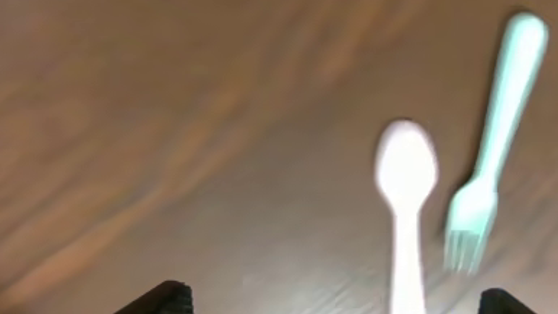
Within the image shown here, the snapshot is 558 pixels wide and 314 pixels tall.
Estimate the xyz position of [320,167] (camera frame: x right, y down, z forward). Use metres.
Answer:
(0.026, 0.006, 0.293)

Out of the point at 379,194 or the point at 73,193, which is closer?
the point at 379,194

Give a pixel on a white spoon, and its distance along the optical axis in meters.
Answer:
(405, 225), 0.289 meters

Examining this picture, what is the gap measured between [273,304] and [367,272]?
64 mm

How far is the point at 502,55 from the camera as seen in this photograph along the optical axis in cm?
27.0

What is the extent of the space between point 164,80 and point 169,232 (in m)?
0.096

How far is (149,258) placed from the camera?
1.026ft

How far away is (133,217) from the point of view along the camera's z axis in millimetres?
311

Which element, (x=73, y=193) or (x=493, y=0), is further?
(x=73, y=193)

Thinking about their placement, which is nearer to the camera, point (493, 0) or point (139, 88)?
point (493, 0)

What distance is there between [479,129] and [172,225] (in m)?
0.202

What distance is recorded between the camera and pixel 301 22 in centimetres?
28.5

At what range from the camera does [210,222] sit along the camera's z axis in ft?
1.001

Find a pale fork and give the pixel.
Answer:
[493, 139]

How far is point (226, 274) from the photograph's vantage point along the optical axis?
308mm

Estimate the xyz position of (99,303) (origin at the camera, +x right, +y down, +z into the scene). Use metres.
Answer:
(-0.116, 0.095, 0.320)

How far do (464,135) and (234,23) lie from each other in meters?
0.157

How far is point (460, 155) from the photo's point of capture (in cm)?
28.1

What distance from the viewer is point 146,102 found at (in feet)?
0.990
